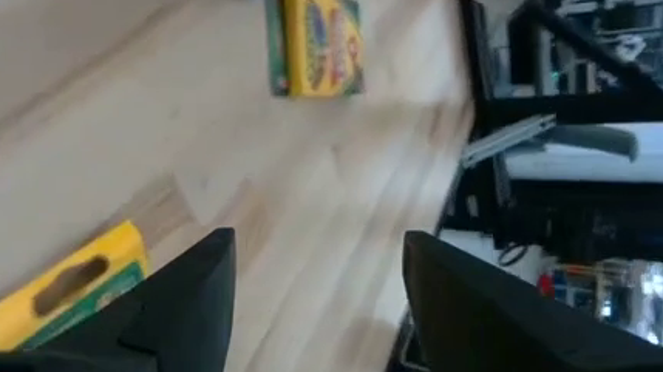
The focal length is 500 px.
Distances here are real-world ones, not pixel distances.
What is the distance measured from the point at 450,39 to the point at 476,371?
0.624 m

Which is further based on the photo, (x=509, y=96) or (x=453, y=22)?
(x=509, y=96)

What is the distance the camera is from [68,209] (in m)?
0.180

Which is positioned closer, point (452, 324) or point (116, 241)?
point (452, 324)

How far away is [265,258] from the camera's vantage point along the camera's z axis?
0.301 meters

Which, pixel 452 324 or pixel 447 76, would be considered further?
pixel 447 76

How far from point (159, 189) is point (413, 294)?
6.01 inches

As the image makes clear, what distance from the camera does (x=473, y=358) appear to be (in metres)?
0.081

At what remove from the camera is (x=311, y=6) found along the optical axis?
1.031 ft

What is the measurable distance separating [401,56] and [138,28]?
1.087ft

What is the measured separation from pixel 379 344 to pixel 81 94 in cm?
37.0

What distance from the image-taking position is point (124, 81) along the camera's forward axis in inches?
7.86

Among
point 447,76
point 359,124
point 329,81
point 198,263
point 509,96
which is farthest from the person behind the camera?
point 509,96

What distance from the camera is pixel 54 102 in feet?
0.565

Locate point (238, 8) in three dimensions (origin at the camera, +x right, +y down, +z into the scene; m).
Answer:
(-0.050, -0.097, 0.264)

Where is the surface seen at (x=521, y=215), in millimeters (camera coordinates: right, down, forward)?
(325, 49, 909)

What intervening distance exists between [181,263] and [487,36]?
733 mm

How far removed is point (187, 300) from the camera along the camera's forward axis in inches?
2.79

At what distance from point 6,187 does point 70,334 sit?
0.126 metres

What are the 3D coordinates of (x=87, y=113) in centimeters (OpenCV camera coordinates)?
(-9.5, -2.8, 18.5)

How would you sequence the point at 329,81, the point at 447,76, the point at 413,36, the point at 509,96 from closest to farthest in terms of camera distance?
the point at 329,81
the point at 413,36
the point at 447,76
the point at 509,96

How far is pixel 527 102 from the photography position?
2.468 feet

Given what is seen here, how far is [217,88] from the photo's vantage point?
0.827ft
